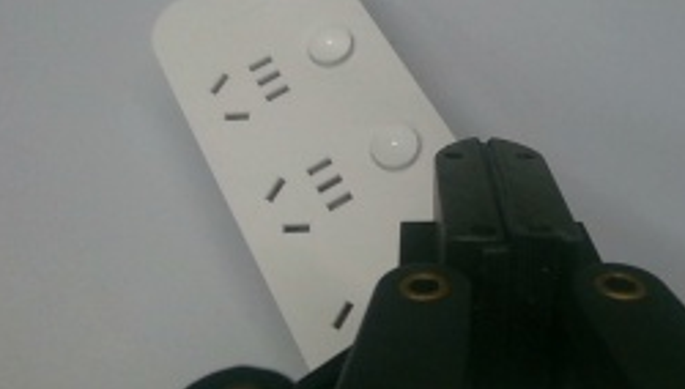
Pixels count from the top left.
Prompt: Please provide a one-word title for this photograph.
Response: Electrical

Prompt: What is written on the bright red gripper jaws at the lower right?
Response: The jaws are black, with no visible writing.

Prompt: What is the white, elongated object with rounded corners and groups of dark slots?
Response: A power strip.

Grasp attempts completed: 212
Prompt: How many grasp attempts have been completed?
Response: A total of 212 grasp attempts have been completed.

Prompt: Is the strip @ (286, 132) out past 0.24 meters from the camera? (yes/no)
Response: no

